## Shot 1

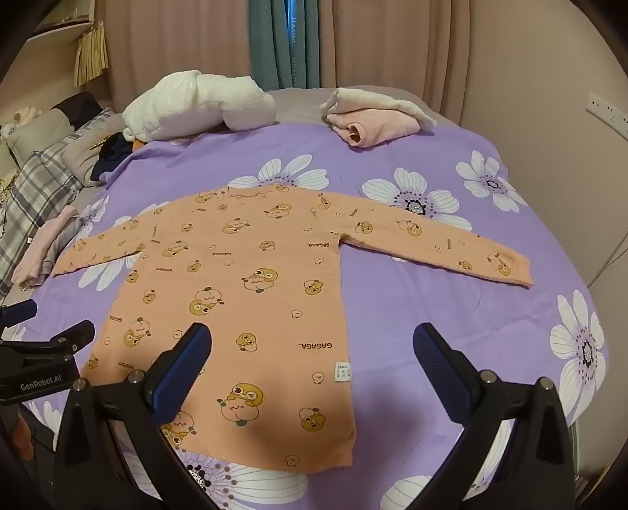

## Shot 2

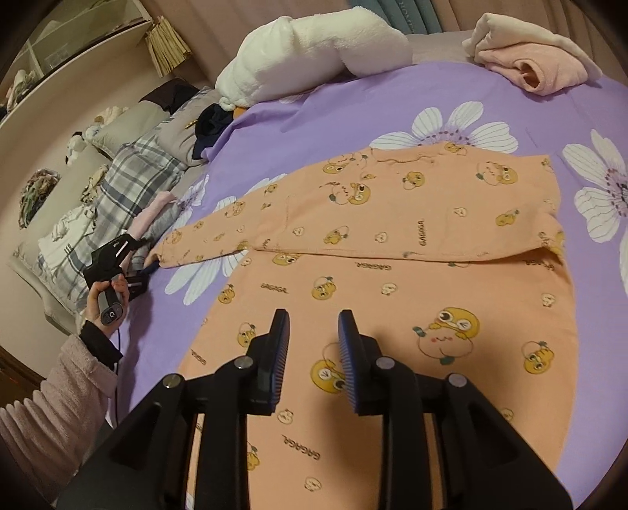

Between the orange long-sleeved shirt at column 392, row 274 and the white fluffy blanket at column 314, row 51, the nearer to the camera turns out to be the orange long-sleeved shirt.
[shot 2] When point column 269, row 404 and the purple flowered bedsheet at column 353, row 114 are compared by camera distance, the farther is the purple flowered bedsheet at column 353, row 114.
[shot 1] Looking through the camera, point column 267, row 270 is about 33 cm away.
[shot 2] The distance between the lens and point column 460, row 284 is 16 cm.
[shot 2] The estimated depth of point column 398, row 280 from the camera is 19 cm.
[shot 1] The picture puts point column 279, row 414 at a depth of 20 cm.
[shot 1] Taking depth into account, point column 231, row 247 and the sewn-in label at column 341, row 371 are 25 cm apart.
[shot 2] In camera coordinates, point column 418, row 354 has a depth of 14 cm.
